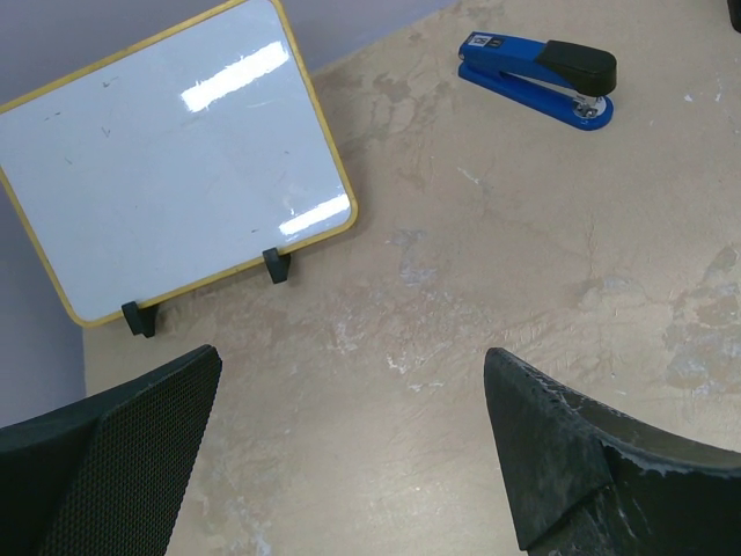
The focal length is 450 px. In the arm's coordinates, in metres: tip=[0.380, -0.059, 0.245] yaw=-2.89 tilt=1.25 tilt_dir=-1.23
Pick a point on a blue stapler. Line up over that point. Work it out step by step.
Blue stapler: at (505, 64)
Going straight down, the gripper lands at: (443, 425)
Offset right in the image ≈ 0.084 m
Offset up in the image ≈ 0.305 m
Image right, in the arm's axes = (cos(yaw), sin(yaw)) = (cos(-2.89), sin(-2.89)) = (-0.969, -0.249)
Image up, in the arm's axes = (-sin(yaw), cos(yaw)) = (0.249, -0.969)
Move = offset right · image right + offset up · image up = 0.084 · (-0.969, -0.249) + 0.305 · (0.249, -0.969) = (-0.005, -0.316) m
Target = tip + move = (0.380, -0.059) + (-0.005, -0.316) = (0.375, -0.375) m
Distance to move = √((-0.005)² + (-0.316)²) = 0.316 m
Lined up already (within 0.02 m)? 0.316 ≥ 0.02, so no
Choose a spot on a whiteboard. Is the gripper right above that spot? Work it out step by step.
Whiteboard: at (178, 159)
Going straight down, the gripper lands at: (443, 425)
Offset right in the image ≈ -0.207 m
Offset up in the image ≈ 0.224 m
Image right, in the arm's axes = (cos(yaw), sin(yaw)) = (cos(-2.89), sin(-2.89)) = (-0.969, -0.249)
Image up, in the arm's axes = (-sin(yaw), cos(yaw)) = (0.249, -0.969)
Move = offset right · image right + offset up · image up = -0.207 · (-0.969, -0.249) + 0.224 · (0.249, -0.969) = (0.256, -0.166) m
Target = tip + move = (0.380, -0.059) + (0.256, -0.166) = (0.636, -0.225) m
Distance to move = √(0.256² + (-0.166)²) = 0.305 m
Lined up (within 0.02 m)? 0.305 ≥ 0.02, so no
